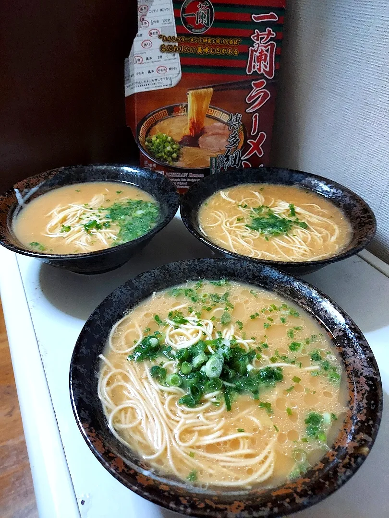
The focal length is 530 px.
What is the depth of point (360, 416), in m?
0.38
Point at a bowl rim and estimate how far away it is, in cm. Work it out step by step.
Location: (270, 261)
Edges: (181, 208), (375, 230)
Span in pixels = sqrt((375 - 181)^2 + (230 - 208)^2) = 195 px
Real span ≈ 19.1 cm
Distance = focal length * real span / span in pixels = 530 * 19.1 / 195 = 51.9 cm
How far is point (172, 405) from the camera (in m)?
0.41
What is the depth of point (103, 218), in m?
0.60
